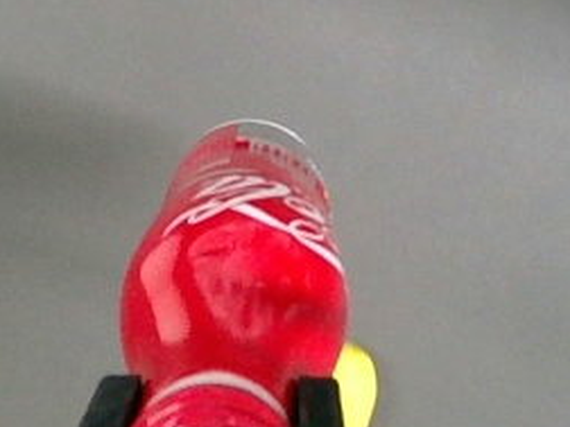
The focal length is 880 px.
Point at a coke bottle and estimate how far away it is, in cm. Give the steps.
Location: (234, 301)
Opposite edges: (127, 360), (330, 368)
Apparent size = sqrt((330 - 127)^2 + (368 - 360)^2) = 203 px
Real size ≈ 3.6 cm
Distance = focal length * real size / apparent size = 880 * 3.6 / 203 = 15.6 cm
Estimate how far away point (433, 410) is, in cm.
60.0
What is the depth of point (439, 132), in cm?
57.0
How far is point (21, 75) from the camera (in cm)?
55.7
